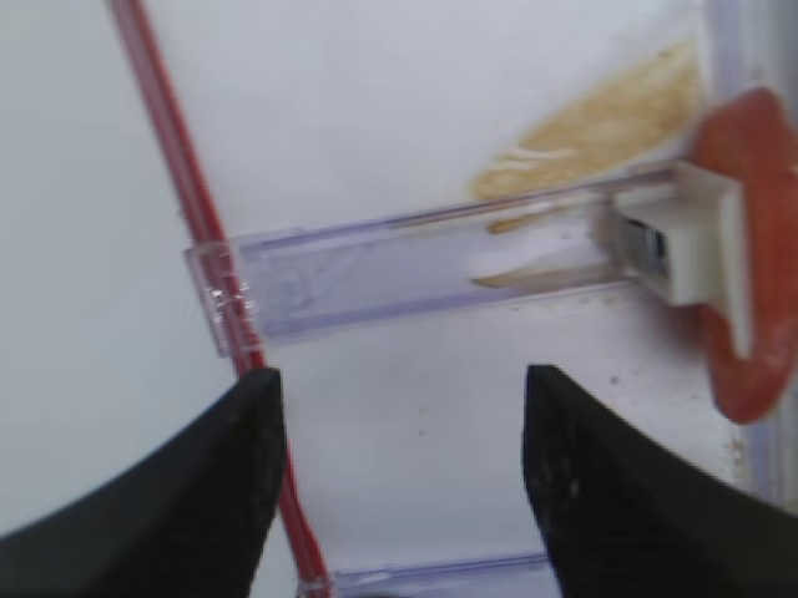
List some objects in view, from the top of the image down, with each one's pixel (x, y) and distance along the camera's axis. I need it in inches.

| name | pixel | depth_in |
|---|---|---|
| red rod | [137, 35] | 7.2 |
| red oval object | [751, 141] | 5.7 |
| white plastic block | [686, 241] | 5.9 |
| clear plastic strip | [297, 284] | 8.0 |

